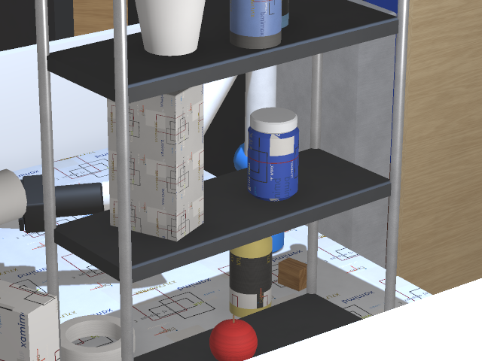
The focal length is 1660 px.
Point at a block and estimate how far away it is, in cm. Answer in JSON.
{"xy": [292, 274], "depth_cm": 237.2}
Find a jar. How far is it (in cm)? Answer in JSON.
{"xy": [273, 154], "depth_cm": 204.6}
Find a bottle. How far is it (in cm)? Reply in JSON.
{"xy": [250, 277], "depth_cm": 227.1}
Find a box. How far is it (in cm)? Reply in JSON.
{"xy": [162, 163], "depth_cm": 193.4}
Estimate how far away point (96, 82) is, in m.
1.841
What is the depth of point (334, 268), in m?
2.445
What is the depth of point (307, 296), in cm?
231.9
